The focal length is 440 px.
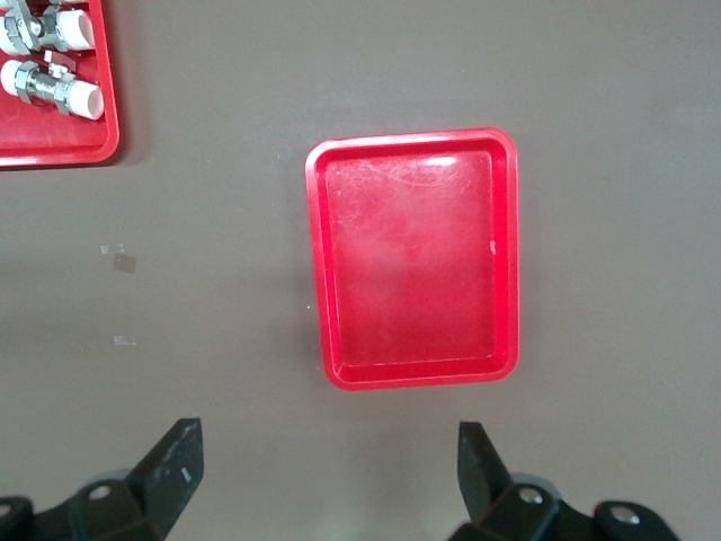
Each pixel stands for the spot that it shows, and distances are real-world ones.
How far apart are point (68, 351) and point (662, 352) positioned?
33.45 inches

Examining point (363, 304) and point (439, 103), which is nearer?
point (439, 103)

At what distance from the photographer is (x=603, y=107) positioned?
0.554 metres

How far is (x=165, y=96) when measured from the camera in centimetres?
55.4

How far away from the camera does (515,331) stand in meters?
0.587

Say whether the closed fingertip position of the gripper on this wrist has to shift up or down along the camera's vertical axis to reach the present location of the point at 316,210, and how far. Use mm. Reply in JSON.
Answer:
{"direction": "up", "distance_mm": 138}

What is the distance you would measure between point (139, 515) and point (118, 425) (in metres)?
0.642

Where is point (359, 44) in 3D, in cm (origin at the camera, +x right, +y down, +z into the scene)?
(-0.4, -28.4, 54.1)

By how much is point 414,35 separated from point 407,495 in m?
0.645

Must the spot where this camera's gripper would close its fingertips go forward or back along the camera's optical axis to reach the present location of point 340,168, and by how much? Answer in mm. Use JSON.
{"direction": "forward", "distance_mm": 405}

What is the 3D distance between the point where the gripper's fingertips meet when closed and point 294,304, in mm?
449

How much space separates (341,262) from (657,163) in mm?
435

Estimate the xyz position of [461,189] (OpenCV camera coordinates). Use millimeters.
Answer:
(129, -108, 573)

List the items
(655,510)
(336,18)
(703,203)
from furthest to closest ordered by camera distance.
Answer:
(655,510)
(703,203)
(336,18)

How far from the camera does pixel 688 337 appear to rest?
610mm

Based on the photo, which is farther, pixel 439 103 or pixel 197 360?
pixel 197 360

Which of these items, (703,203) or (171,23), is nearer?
(171,23)

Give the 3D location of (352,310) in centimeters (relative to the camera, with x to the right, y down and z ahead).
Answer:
(-1.6, 5.3, 60.5)

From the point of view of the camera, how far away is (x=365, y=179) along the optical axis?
572 millimetres

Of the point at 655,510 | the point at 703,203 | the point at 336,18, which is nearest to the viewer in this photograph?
the point at 336,18

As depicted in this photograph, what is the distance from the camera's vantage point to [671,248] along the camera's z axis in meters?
0.587

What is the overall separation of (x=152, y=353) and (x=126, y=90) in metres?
0.355

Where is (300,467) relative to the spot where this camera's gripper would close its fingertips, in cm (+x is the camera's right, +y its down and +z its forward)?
(-8.4, 23.3, 48.8)

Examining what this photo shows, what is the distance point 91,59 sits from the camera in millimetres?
541

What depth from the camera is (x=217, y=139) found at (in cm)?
56.4

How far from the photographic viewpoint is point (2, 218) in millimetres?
585

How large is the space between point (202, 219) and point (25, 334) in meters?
0.311
